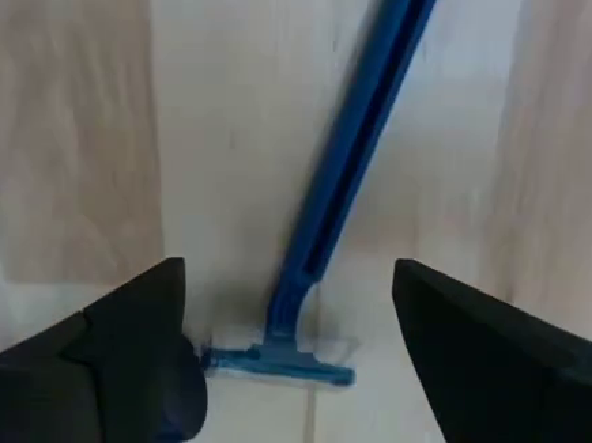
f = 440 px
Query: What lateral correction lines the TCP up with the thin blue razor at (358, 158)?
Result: 0.7 in to the right
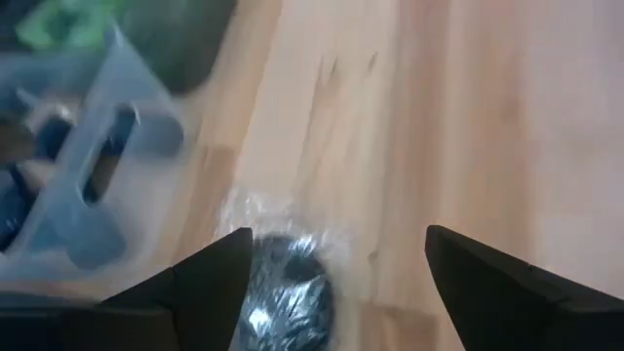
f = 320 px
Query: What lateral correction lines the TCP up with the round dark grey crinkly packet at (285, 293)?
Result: 1.0 in to the left
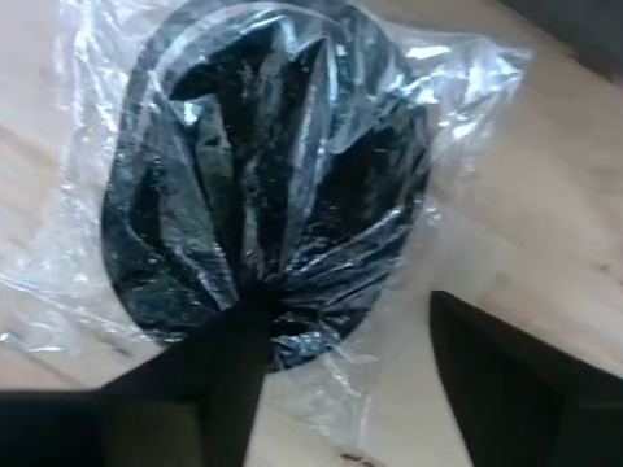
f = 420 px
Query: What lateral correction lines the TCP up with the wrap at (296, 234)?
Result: 0.5 in to the left
